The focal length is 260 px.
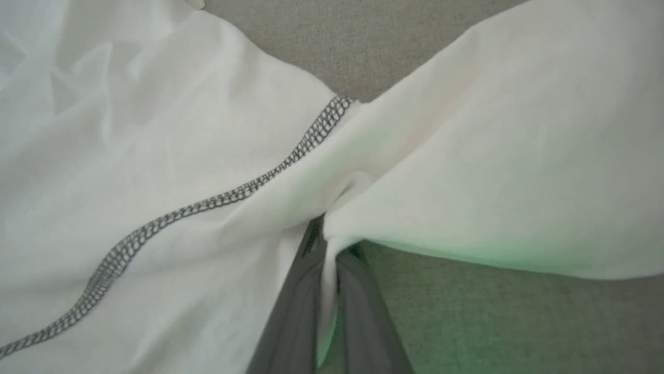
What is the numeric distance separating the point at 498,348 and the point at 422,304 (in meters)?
0.025

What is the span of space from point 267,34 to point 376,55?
77 mm

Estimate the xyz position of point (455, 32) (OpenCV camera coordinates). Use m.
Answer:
(0.067, -0.082, 0.133)

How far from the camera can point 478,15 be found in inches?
5.31

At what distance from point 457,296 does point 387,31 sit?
13.8 centimetres

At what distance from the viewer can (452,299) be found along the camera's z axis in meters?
0.087

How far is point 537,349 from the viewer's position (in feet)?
0.249

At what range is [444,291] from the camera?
88 mm

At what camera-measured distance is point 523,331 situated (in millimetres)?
78

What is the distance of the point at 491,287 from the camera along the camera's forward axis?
85 millimetres

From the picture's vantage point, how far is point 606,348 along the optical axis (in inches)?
2.84

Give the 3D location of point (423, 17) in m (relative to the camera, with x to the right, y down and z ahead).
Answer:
(0.054, -0.096, 0.142)

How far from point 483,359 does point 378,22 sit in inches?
6.60

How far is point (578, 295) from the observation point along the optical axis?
7.9 cm

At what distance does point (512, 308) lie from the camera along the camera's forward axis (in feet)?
0.267

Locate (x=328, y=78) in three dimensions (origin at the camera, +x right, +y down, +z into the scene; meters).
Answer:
(-0.001, -0.058, 0.137)
